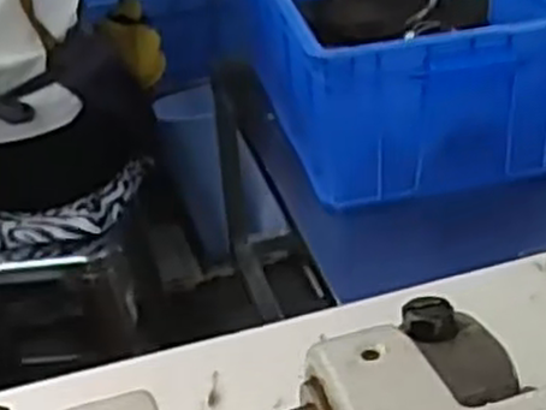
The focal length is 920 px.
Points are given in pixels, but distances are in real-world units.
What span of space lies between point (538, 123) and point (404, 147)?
0.167 metres

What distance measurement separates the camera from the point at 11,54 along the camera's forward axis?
42.69 inches

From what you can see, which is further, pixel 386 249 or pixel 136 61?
pixel 136 61

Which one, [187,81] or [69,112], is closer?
[69,112]

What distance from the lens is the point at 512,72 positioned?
1070 millimetres

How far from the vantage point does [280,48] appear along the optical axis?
1.230 meters

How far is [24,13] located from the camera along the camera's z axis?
1.090 m

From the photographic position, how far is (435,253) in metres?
1.024

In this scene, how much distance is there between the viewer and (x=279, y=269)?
170.8 centimetres

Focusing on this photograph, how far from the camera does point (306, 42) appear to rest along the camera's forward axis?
3.489 feet

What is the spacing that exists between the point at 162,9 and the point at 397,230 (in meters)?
0.965

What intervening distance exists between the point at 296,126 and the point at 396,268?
30.5 cm

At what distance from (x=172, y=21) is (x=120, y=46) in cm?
42.7

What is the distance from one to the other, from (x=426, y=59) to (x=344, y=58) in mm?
100

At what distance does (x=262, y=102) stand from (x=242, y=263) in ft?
1.373

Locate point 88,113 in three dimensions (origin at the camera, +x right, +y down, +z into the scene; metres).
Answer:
(-0.233, -0.115, 1.183)

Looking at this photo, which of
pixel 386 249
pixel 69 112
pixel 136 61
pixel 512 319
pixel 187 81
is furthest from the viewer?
pixel 187 81

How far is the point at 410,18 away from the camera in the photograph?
125.8 centimetres

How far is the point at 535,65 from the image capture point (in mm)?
1066

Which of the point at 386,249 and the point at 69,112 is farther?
the point at 69,112

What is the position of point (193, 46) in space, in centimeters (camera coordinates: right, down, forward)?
(-16.7, -33.4, 197.1)

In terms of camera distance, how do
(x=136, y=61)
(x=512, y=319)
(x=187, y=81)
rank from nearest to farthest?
(x=512, y=319) < (x=136, y=61) < (x=187, y=81)

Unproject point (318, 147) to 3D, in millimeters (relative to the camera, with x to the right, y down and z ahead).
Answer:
(55, -69, 1108)
